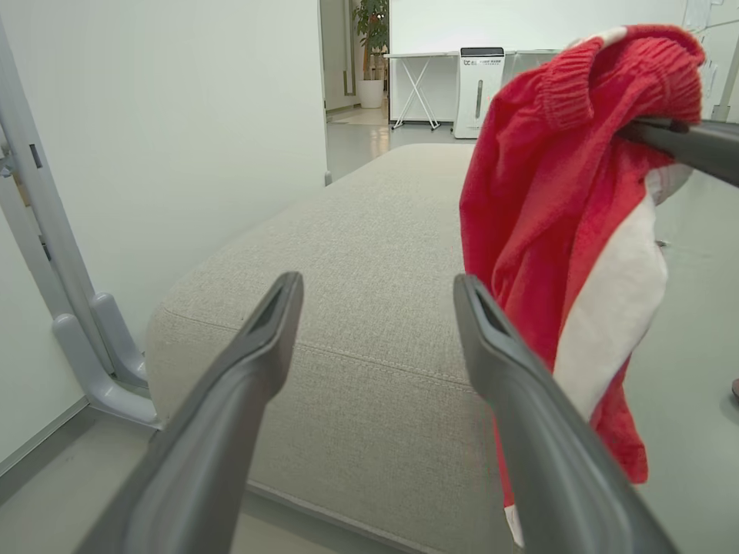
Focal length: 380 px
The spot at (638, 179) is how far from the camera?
158 mm
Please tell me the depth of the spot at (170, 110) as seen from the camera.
703 mm
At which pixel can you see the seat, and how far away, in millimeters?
(350, 255), 475 mm
